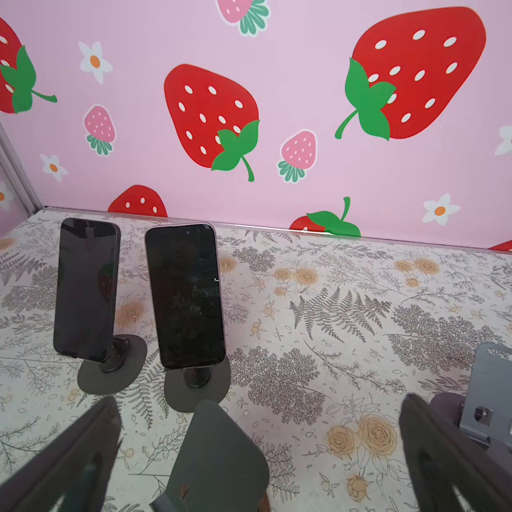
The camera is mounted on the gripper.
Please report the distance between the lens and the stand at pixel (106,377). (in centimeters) approximately 36.7 cm
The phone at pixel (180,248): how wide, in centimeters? approximately 6.9 cm
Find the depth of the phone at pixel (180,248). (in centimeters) approximately 28.9 cm
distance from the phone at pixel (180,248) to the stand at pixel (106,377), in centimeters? approximately 20.8 cm
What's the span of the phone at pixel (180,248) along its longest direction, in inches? approximately 5.7 in
